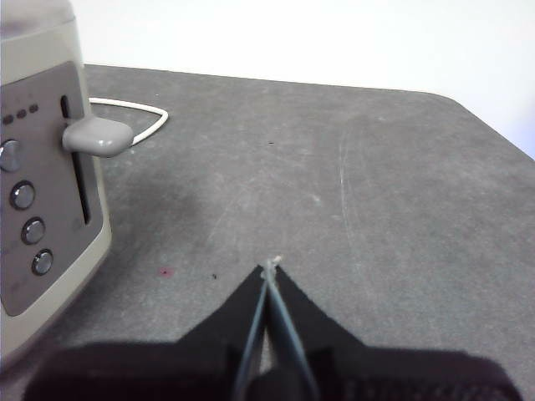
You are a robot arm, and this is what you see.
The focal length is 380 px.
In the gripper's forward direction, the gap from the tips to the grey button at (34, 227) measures 5.5 centimeters.
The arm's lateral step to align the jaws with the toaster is 11.7 centimeters left.
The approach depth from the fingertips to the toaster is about 6.9 centimeters.
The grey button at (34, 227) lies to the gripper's left.
